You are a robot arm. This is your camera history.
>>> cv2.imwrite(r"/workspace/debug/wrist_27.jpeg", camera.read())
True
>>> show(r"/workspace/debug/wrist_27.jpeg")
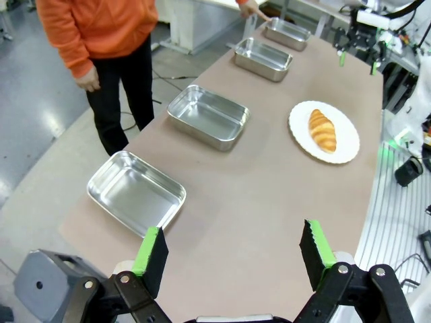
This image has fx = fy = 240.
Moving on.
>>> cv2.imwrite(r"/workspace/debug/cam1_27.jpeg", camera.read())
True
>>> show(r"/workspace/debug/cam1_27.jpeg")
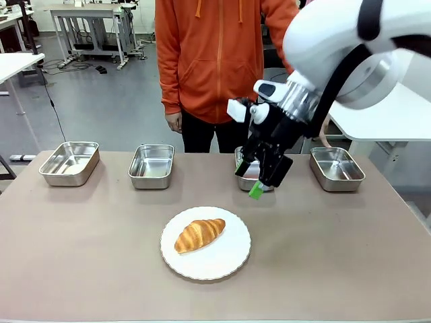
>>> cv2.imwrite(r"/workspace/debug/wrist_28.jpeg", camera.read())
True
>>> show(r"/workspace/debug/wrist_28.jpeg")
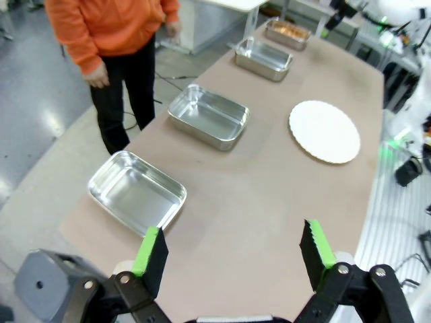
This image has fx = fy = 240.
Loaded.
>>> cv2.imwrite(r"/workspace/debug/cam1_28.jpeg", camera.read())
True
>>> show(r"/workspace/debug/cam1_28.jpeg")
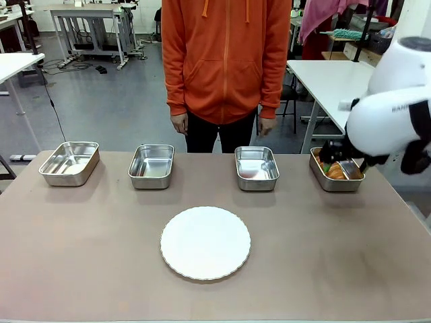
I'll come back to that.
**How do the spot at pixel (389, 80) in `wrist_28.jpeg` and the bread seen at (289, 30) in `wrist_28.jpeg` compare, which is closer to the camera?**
Checking the spot at pixel (389, 80) in `wrist_28.jpeg` against the bread seen at (289, 30) in `wrist_28.jpeg`, the one with less depth is the bread seen at (289, 30) in `wrist_28.jpeg`.

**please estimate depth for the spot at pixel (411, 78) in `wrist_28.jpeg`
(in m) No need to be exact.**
The spot at pixel (411, 78) in `wrist_28.jpeg` sits 1.48 m from the camera.

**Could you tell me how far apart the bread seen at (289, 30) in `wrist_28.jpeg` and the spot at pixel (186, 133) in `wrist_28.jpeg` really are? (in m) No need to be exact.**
The segment joining the bread seen at (289, 30) in `wrist_28.jpeg` and the spot at pixel (186, 133) in `wrist_28.jpeg` has a length of 0.72 m.

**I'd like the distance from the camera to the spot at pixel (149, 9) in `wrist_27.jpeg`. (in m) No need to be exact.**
The depth at the spot at pixel (149, 9) in `wrist_27.jpeg` is 0.73 m.

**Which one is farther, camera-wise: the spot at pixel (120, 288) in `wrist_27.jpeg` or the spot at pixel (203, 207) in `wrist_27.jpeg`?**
As for the spot at pixel (120, 288) in `wrist_27.jpeg` and the spot at pixel (203, 207) in `wrist_27.jpeg`, the farther away is the spot at pixel (203, 207) in `wrist_27.jpeg`.

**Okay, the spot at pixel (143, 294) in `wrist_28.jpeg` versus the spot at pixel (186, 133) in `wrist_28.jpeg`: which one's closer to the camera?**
In the comparison between the spot at pixel (143, 294) in `wrist_28.jpeg` and the spot at pixel (186, 133) in `wrist_28.jpeg`, the closer to the camera is the spot at pixel (143, 294) in `wrist_28.jpeg`.

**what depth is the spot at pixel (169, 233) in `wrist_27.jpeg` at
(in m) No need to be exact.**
The spot at pixel (169, 233) in `wrist_27.jpeg` is at a depth of 0.47 m.

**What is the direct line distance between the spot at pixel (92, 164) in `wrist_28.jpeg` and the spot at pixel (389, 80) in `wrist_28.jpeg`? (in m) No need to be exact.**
The 3D distance between the spot at pixel (92, 164) in `wrist_28.jpeg` and the spot at pixel (389, 80) in `wrist_28.jpeg` comes to 2.65 m.

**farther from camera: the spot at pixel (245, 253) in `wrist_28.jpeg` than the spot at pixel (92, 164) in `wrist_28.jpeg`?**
No

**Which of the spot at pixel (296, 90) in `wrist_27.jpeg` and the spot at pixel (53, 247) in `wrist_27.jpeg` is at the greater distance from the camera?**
Ranking the spot at pixel (296, 90) in `wrist_27.jpeg` and the spot at pixel (53, 247) in `wrist_27.jpeg` by depth, the farther comes out as the spot at pixel (53, 247) in `wrist_27.jpeg`.

